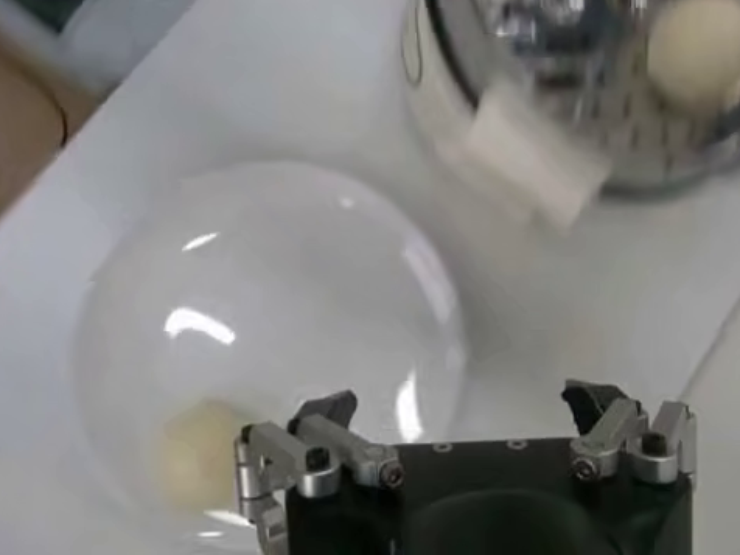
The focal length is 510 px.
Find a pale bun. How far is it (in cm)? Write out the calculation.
Position in the image: (195, 448)
Opposite edges: (189, 507), (210, 402)
Apparent span = sqrt((210 - 189)^2 + (507 - 402)^2) = 107 px
True span ≈ 8.4 cm
Depth = focal length * true span / apparent span = 510 * 8.4 / 107 = 40.0 cm
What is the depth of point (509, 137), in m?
0.288
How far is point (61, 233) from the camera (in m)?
0.402
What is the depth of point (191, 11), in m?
0.425
